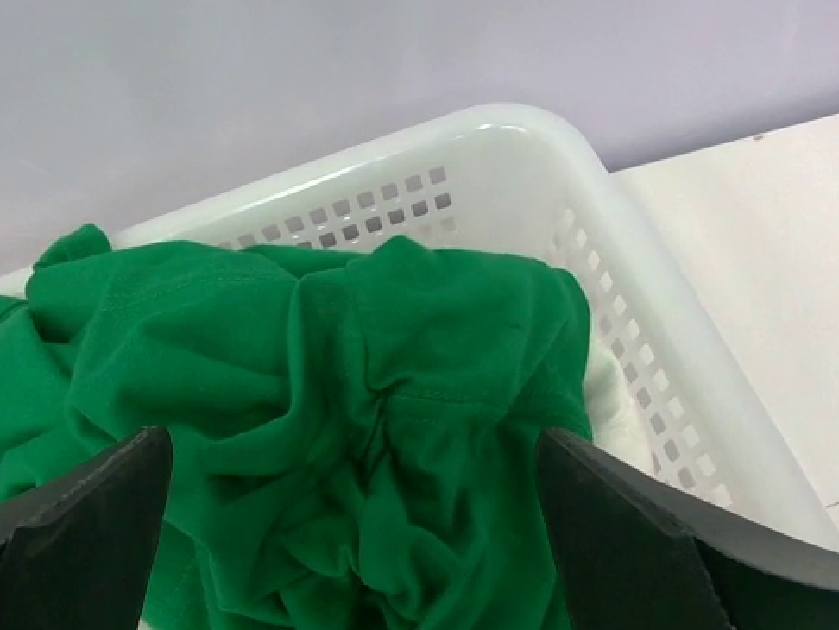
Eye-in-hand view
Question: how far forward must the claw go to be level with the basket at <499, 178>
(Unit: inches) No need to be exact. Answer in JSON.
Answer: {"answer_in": 6}

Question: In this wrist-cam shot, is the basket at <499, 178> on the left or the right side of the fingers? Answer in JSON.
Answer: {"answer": "right"}

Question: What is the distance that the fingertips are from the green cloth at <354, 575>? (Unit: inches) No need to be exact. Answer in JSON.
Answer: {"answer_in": 2}

